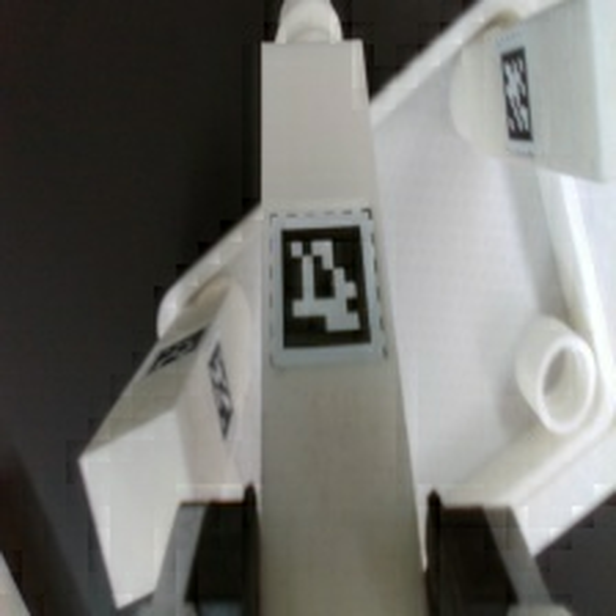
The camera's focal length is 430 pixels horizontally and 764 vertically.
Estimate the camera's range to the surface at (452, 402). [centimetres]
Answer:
26.9
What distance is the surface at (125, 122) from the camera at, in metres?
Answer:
0.249
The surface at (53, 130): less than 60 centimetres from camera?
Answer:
Yep.
